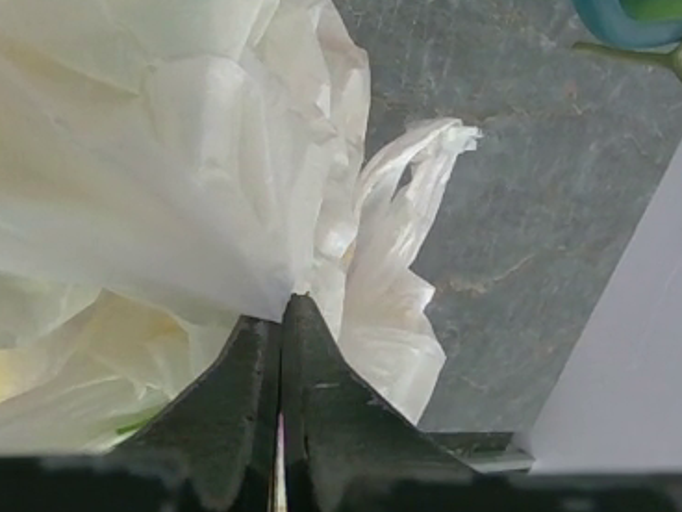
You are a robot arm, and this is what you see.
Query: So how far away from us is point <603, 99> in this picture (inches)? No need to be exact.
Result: 23 inches
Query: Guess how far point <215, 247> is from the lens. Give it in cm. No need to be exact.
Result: 14 centimetres
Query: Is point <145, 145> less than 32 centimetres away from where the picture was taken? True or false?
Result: True
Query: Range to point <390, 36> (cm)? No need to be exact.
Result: 39 centimetres
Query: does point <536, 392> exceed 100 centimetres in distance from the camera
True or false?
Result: False
